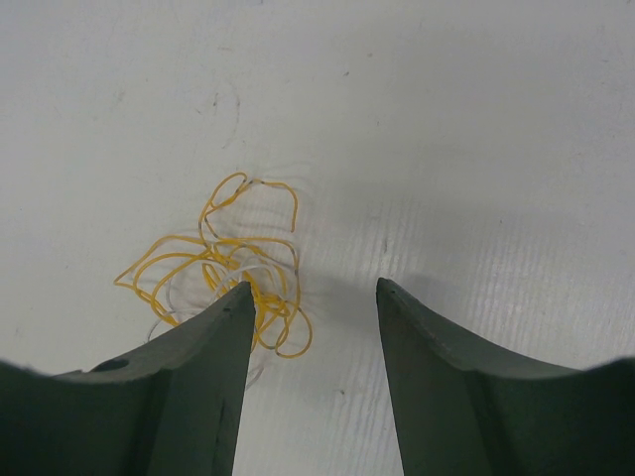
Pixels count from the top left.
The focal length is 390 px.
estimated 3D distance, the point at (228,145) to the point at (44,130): 0.160 m
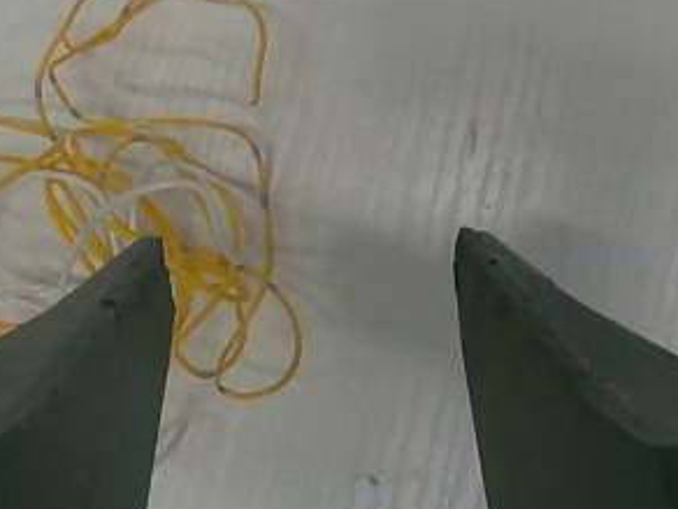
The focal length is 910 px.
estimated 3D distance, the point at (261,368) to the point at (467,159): 0.071 m
